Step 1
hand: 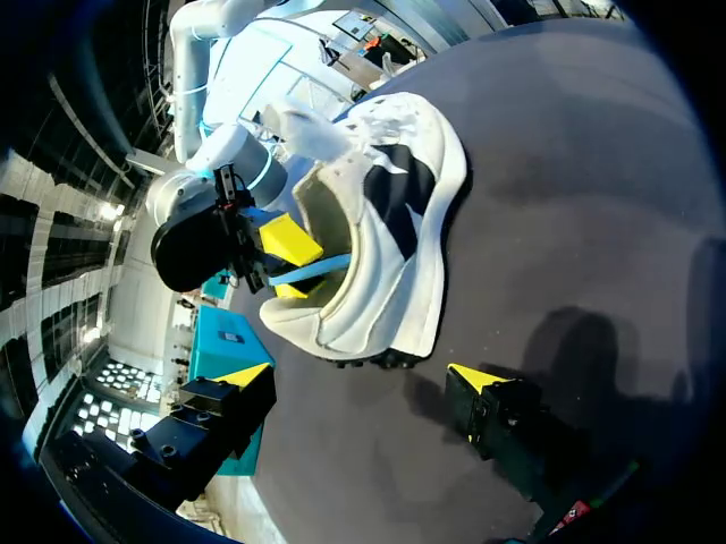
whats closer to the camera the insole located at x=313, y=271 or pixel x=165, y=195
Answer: The insole located at x=313, y=271.
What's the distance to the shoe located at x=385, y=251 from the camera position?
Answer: 15.2 cm.
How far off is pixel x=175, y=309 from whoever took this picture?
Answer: 463.5 cm.
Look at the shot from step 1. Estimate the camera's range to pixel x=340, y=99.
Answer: 248.6 cm.
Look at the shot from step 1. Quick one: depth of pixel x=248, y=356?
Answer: 36.6 cm.
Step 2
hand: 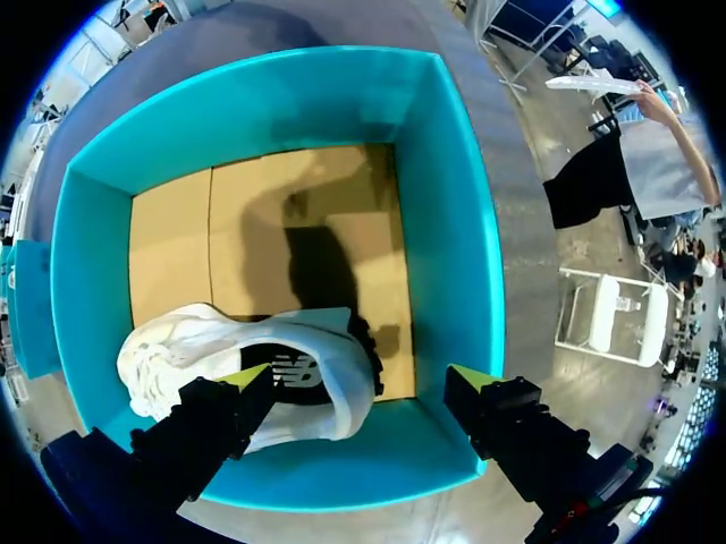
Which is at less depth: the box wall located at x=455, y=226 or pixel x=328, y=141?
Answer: The box wall located at x=455, y=226.
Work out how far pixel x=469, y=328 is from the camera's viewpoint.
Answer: 13.3 cm.
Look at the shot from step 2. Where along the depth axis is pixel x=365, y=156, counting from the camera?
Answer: 24.0 cm.
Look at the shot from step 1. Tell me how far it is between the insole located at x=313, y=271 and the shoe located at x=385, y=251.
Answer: 4.8 cm.
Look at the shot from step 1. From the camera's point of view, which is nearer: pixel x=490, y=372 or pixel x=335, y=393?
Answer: Pixel x=490, y=372.
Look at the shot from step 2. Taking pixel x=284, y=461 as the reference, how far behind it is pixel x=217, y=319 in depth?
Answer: 5.3 cm.
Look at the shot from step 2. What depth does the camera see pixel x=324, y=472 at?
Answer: 12.6 cm.
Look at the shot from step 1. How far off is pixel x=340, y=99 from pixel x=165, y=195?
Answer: 318.5 cm.
